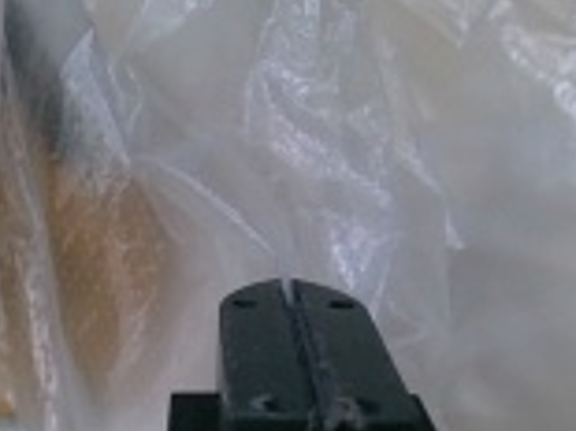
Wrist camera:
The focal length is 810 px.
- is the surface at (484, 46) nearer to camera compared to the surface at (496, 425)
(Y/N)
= N
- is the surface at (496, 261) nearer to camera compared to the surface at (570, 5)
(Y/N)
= Y
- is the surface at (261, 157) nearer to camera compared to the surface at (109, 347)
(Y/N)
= N
